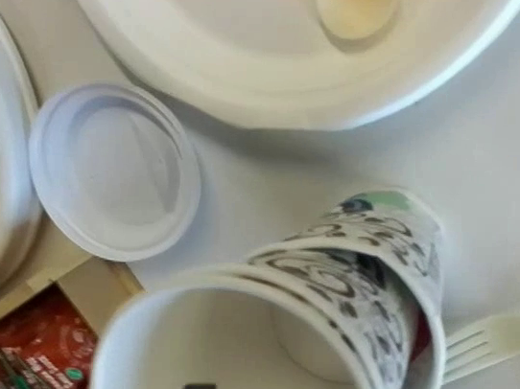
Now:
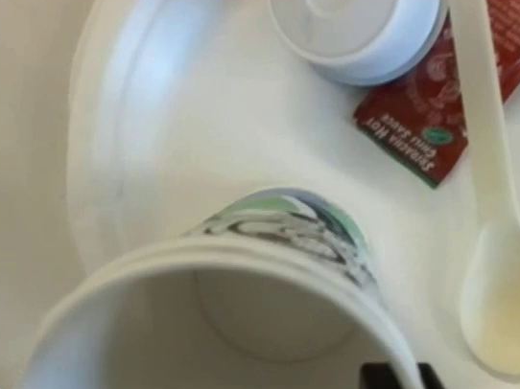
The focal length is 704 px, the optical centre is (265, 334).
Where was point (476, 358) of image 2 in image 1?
[321, 22]
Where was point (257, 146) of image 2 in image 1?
out of view
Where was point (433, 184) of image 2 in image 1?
out of view
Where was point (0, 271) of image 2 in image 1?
out of view
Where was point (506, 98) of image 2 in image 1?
out of view
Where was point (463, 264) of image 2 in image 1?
out of view
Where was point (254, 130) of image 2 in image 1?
out of view
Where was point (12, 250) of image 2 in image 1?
out of view
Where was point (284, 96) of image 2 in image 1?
out of view
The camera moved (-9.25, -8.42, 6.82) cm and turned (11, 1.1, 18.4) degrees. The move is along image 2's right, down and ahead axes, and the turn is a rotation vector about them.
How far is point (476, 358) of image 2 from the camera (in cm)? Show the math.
Same point in image 1: (321, 22)
Lens distortion: small
Without the rotation = (321, 22) rotated by (-11, -1.1, -18.4) degrees = (230, 171)
Disparity in x = 230 − 476 = -246 px
Pixels from centre = 230 − 265 = -35 px
Depth = (focal length × move right − pixels from centre × move ahead) / disparity = (704 × (-9.25) − (-35) × 6.82) / (-246) = (-6512 − (-238.7)) / (-246) = -6273.3 / (-246) = 25.5 cm
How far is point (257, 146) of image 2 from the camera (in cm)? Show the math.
Same point in image 1: out of view, so can't triangulate
Depth by eye ≈ 24.7 cm
